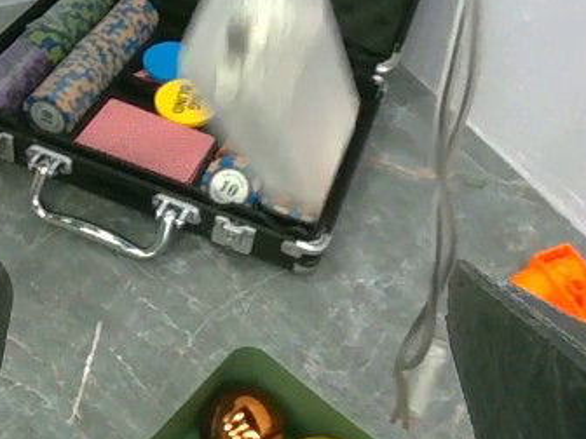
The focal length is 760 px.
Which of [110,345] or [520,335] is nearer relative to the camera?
[520,335]

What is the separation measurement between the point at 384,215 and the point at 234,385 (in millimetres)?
215

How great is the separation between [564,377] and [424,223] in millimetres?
482

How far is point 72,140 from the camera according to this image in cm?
50.4

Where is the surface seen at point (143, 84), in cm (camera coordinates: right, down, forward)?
(-11.9, -10.8, 59.0)

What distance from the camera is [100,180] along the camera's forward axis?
0.511 m

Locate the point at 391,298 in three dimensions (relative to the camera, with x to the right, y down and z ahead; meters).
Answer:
(0.066, 0.054, 0.526)

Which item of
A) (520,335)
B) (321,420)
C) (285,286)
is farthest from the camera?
(285,286)

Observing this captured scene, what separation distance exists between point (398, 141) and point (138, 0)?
0.815ft

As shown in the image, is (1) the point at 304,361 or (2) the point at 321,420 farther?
(1) the point at 304,361

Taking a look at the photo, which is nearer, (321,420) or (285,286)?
(321,420)

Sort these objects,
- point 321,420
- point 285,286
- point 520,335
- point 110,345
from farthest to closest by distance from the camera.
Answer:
point 285,286 → point 110,345 → point 321,420 → point 520,335

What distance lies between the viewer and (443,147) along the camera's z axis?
2.082 feet

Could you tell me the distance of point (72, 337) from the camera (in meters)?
0.454

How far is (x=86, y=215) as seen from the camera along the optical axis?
51.7 centimetres

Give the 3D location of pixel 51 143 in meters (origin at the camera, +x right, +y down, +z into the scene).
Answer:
(-0.166, -0.052, 0.504)

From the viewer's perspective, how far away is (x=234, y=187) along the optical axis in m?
0.523

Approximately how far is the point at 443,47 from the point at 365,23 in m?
0.082

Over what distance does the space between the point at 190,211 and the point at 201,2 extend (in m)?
0.238

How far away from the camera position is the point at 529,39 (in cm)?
59.9

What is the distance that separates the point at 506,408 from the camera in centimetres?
12.3

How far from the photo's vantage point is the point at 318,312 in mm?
505
